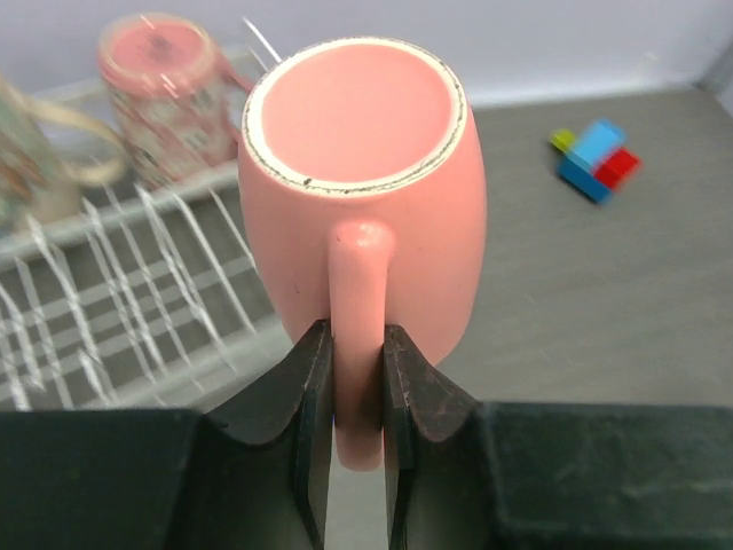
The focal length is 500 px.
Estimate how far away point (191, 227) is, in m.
0.438
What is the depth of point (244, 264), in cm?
43.5
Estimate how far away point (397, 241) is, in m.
0.123
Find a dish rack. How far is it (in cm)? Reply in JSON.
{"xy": [95, 312], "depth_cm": 39.2}
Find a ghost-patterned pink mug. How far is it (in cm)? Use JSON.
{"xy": [166, 71], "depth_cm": 34.2}
